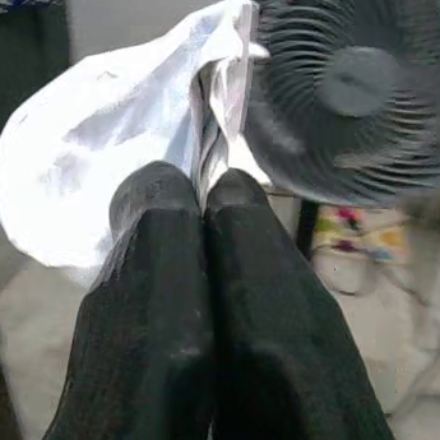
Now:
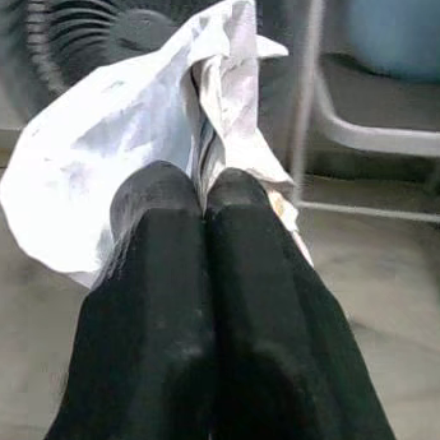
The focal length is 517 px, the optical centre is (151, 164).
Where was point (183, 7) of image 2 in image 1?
[392, 45]
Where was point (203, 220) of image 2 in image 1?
on the gripper
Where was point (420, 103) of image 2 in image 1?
out of view
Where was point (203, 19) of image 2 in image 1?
on the gripper
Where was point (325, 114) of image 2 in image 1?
out of view
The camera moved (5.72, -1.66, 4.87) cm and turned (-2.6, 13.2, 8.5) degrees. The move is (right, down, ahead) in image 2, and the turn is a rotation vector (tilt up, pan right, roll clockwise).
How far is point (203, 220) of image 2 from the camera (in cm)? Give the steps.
Same point in image 1: it moves with the camera, so can't triangulate
Depth ~ 7.9 cm
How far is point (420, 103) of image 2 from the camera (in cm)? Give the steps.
Same point in image 1: out of view, so can't triangulate
Depth ~ 87.5 cm
